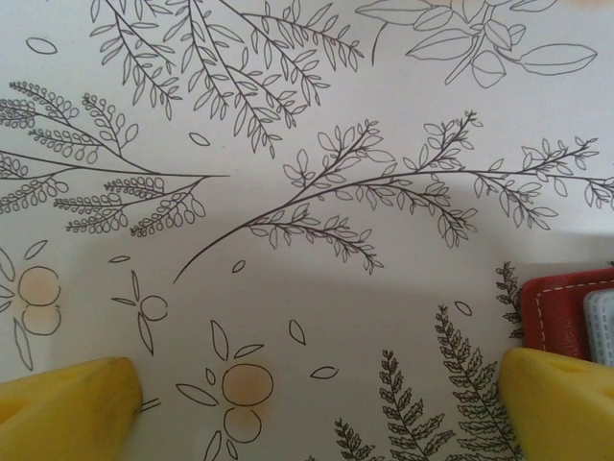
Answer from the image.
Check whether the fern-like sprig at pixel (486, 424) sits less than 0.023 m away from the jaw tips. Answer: nope
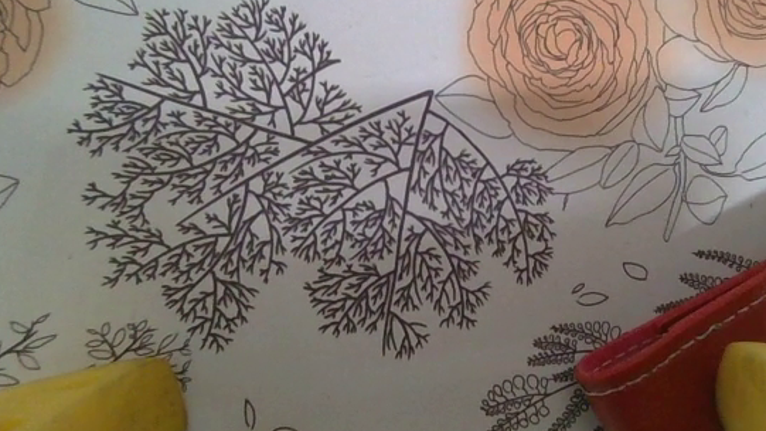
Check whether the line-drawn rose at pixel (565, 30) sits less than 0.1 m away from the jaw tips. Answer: yep
